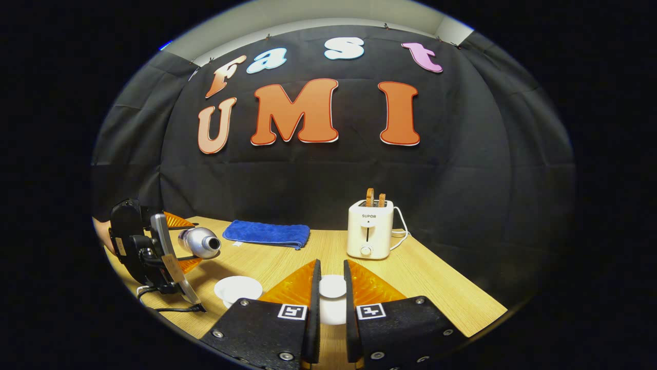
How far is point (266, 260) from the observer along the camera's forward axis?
15.82 inches

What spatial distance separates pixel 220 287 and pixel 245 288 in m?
0.044

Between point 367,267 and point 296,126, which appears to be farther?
point 296,126

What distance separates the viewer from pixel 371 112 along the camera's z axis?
1.726ft

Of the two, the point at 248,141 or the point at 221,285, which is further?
the point at 248,141

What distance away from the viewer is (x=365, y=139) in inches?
21.94

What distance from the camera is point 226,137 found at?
618 millimetres

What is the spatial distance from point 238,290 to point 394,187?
0.592 m

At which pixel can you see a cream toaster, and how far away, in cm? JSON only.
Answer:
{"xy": [370, 230], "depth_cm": 39.9}

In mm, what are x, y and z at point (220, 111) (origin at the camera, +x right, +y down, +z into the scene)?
(-557, -450, 601)

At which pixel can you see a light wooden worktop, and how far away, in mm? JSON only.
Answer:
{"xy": [437, 293], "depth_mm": 215}

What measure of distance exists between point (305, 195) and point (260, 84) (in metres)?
0.626

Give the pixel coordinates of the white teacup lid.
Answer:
(332, 285)

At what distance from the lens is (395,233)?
23.31 inches

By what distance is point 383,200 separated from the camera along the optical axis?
0.452 metres

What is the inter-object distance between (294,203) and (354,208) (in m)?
0.304

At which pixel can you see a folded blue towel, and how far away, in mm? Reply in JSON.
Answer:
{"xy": [267, 234], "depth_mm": 571}

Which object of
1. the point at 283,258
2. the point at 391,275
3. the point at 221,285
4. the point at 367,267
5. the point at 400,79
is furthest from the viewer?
the point at 400,79

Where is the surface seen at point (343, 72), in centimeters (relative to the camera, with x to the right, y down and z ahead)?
(5.4, -53.8, 50.4)

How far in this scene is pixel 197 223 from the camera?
611 millimetres

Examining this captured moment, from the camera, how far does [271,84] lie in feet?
1.813
